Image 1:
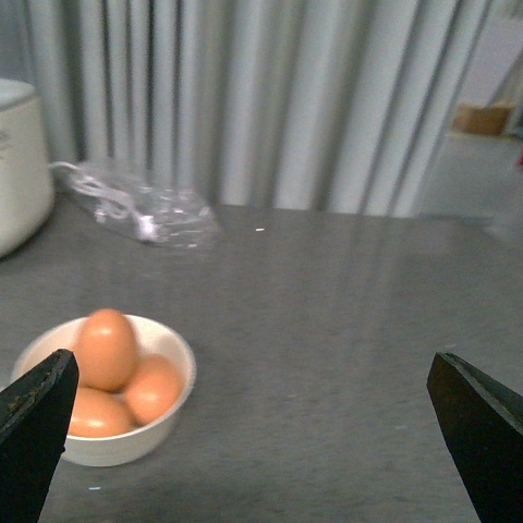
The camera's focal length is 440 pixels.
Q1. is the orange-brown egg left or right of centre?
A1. left

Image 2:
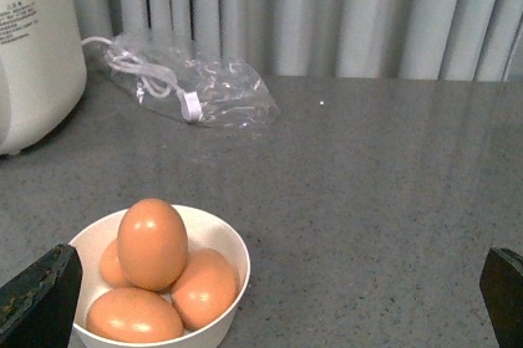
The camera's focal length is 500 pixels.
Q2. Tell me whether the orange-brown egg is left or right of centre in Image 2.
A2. left

